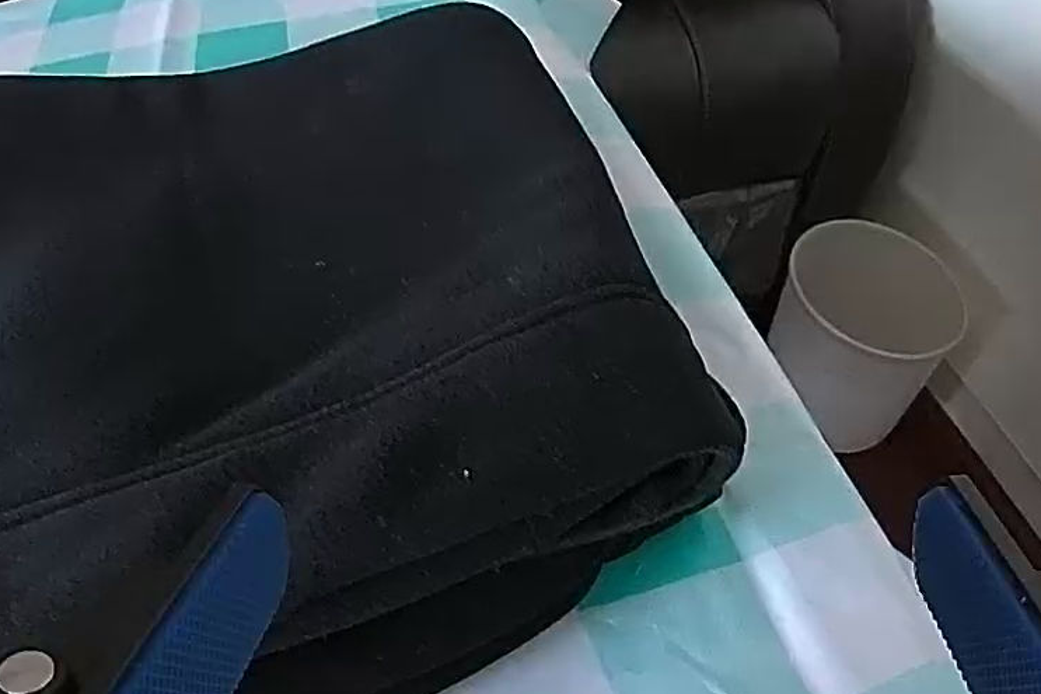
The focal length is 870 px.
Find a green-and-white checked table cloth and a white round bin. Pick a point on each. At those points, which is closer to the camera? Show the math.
Green-and-white checked table cloth: pixel (760, 659), depth ≈ 24.1 cm
White round bin: pixel (830, 349), depth ≈ 96.6 cm
Depths: 24.1 < 96.6
Closer: green-and-white checked table cloth
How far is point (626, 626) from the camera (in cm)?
24.4
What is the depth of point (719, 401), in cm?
21.2
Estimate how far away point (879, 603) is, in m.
0.258
